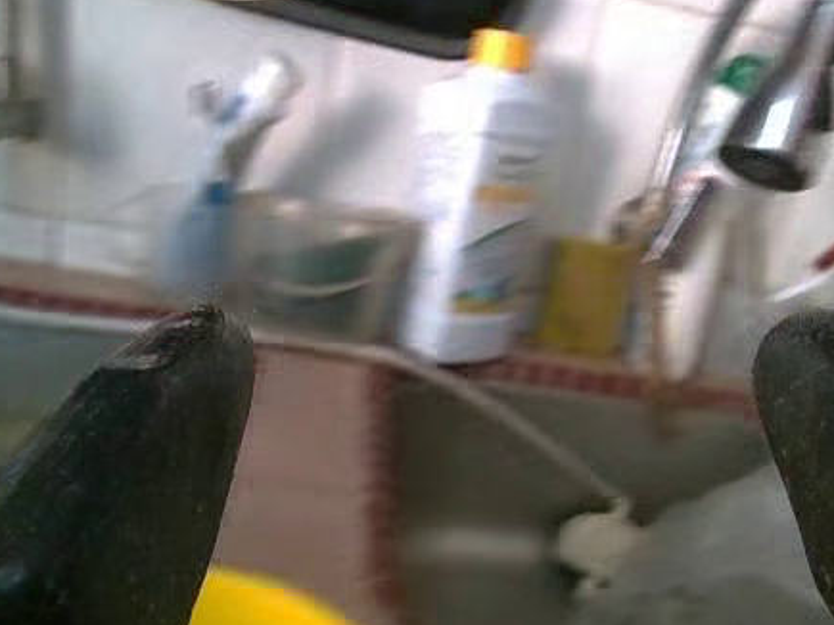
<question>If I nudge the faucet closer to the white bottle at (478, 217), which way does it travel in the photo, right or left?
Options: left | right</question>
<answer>left</answer>
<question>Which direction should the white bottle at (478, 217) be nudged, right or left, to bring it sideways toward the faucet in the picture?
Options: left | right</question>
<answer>right</answer>
